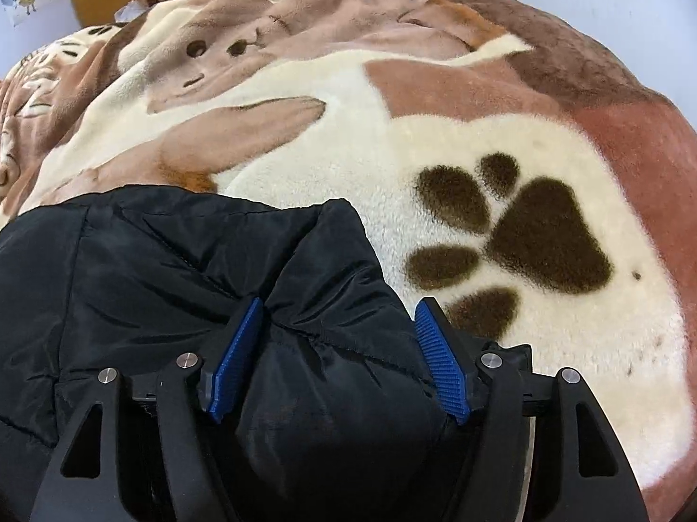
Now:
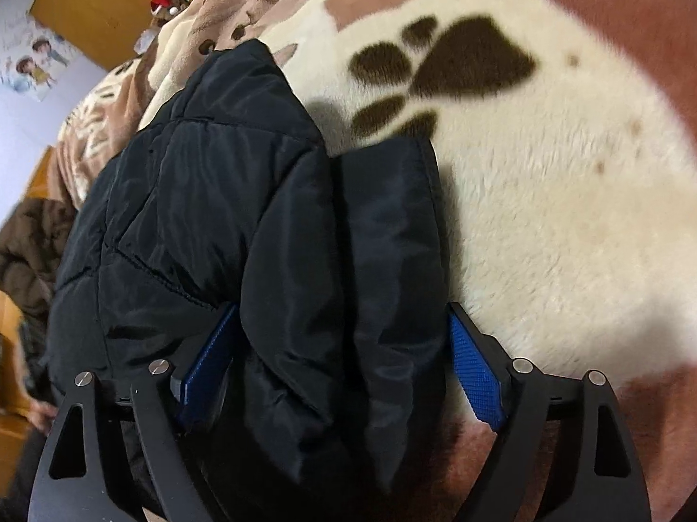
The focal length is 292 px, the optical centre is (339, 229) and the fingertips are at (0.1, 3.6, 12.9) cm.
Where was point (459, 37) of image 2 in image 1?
[542, 201]
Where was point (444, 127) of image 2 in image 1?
[525, 315]
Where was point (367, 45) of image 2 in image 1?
[440, 164]
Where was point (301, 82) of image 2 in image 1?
[345, 172]
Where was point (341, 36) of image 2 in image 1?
[398, 128]
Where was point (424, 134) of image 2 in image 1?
[503, 316]
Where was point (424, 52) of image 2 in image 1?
[505, 204]
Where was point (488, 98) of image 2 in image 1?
[569, 294]
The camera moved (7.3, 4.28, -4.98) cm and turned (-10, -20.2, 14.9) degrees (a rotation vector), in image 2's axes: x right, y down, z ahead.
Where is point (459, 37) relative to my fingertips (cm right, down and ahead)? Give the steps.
Same point in image 1: (542, 201)
Lens distortion: too large to triangulate
Depth by eye ≈ 13.1 cm
Right of the camera ≈ 7.0 cm
Down from the camera ≈ -11.2 cm
Offset = (right, down, depth) - fingertips = (7.0, -11.2, 13.1) - (0.1, 3.6, 12.9) = (6.9, -14.8, 0.2) cm
Would the fingertips close on that exact spot? no
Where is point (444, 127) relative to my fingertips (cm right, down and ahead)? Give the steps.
Same point in image 1: (525, 315)
Lens distortion: too large to triangulate
Depth by eye ≈ 12.4 cm
Right of the camera ≈ 4.9 cm
Down from the camera ≈ -4.8 cm
Offset = (right, down, depth) - fingertips = (4.9, -4.8, 12.4) - (0.1, 3.6, 12.9) = (4.8, -8.4, -0.5) cm
Would the fingertips close on that exact spot? no
